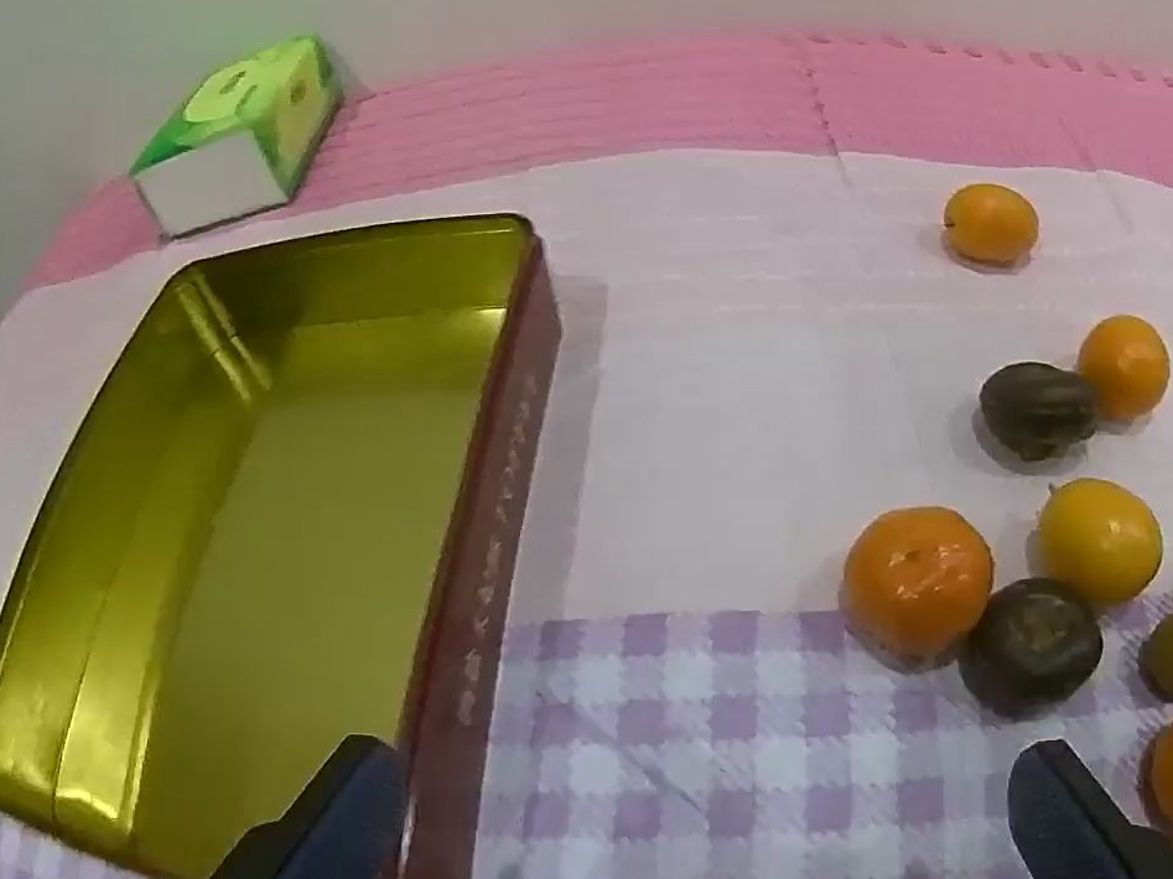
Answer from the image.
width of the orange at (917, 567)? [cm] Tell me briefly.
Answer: Probably around 3.9 centimeters.
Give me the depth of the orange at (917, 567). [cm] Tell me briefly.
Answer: About 19.4 centimeters from the camera.
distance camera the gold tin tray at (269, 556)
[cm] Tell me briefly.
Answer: Around 24.1 centimeters.
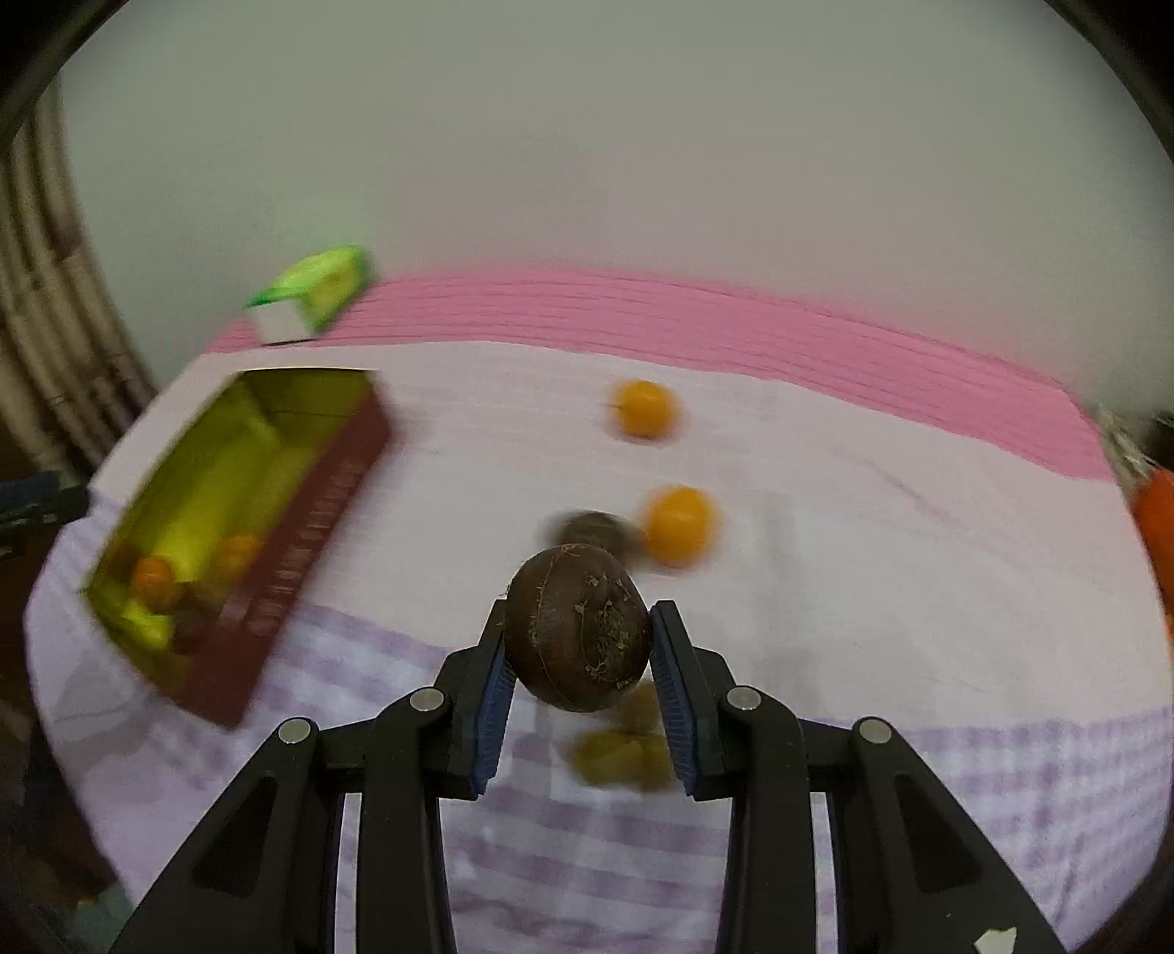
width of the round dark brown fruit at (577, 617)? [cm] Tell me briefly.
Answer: Probably around 3.6 centimeters.
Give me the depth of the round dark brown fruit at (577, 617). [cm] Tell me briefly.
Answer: About 10.1 centimeters from the camera.
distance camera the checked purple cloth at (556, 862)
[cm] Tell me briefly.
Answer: Around 13.9 centimeters.
